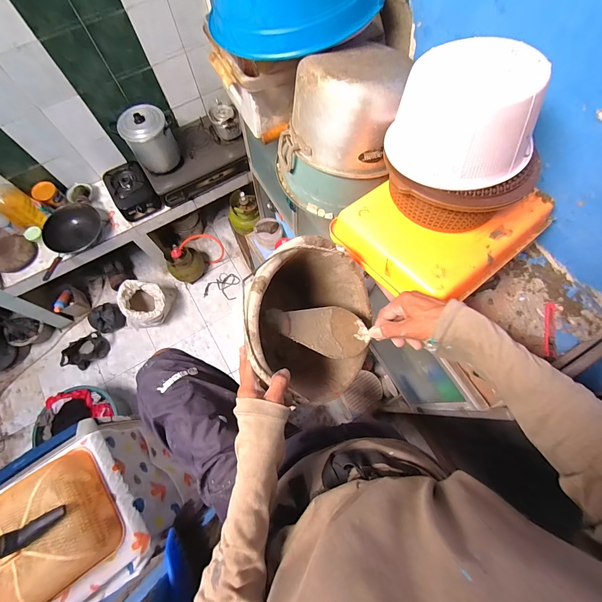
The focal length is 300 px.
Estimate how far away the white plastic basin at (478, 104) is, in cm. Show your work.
Opposite edges: (394, 116), (539, 115)
Actual size ≈ 19.9 cm
Apparent size = √((539 − 394)² + (116 − 115)²) = 145 px
Distance from the camera = focal length × actual size ÷ apparent size = 300 × 19.9 ÷ 145 = 41.2 cm
